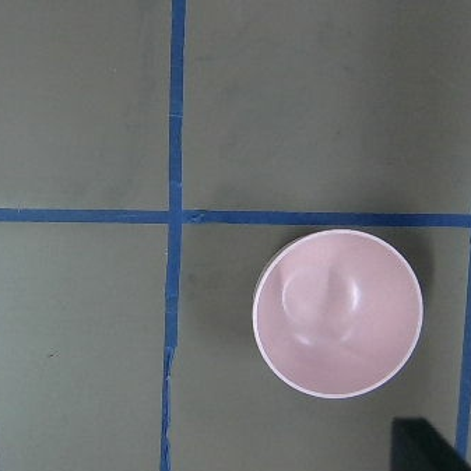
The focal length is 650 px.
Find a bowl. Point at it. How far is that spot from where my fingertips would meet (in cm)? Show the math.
Where the fingertips would meet: pixel (189, 437), depth ≈ 16.0 cm
Bowl: pixel (338, 312), depth ≈ 50.0 cm
Forward = object depth - fingertip depth = 50.0 - 16.0 = 34.0 cm
Right of the fingertips ≈ 14.1 cm
Down from the fingertips ≈ 2.6 cm
Distance = sqrt(forward^2 + right^2 + down^2) = sqrt(34.0^2 + 14.1^2 + 2.6^2) = 36.9 cm
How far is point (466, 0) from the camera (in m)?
0.48
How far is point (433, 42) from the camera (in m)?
0.48
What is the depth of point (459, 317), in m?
0.51
